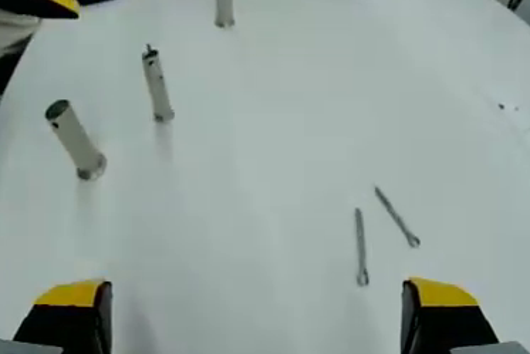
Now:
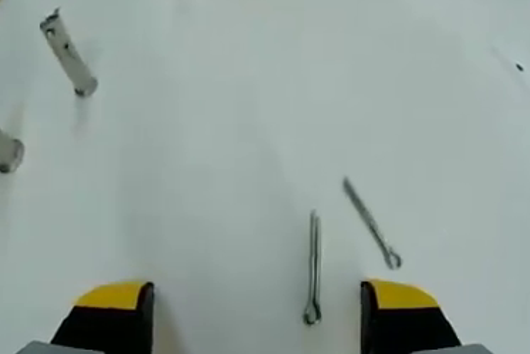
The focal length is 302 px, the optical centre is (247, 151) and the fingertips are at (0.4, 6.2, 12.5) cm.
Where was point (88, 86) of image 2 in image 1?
[167, 113]
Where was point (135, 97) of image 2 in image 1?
[210, 126]
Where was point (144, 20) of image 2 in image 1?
[204, 63]
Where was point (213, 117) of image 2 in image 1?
[275, 143]
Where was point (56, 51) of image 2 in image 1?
[149, 80]
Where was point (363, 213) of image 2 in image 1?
[390, 210]
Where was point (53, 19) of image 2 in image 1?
[154, 54]
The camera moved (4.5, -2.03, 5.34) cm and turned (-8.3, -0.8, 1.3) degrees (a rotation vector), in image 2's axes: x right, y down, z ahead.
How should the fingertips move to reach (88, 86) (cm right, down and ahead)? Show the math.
Same point in image 1: (167, 113)
Lens distortion: too large to triangulate
Depth by eye: about 18.3 cm
Right of the camera: about -10.9 cm
Down from the camera: about -4.5 cm
Offset = (right, down, depth) - fingertips = (-10.9, -4.5, 18.3) - (0.4, 6.2, 12.5) = (-11.3, -10.7, 5.8) cm
Would the fingertips close on that exact spot? no
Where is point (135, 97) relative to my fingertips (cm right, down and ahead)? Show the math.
Same point in image 1: (210, 126)
Lens distortion: too large to triangulate
Depth by eye: about 18.3 cm
Right of the camera: about -7.2 cm
Down from the camera: about -3.5 cm
Offset = (right, down, depth) - fingertips = (-7.2, -3.5, 18.3) - (0.4, 6.2, 12.5) = (-7.6, -9.7, 5.8) cm
Would the fingertips close on that exact spot? no
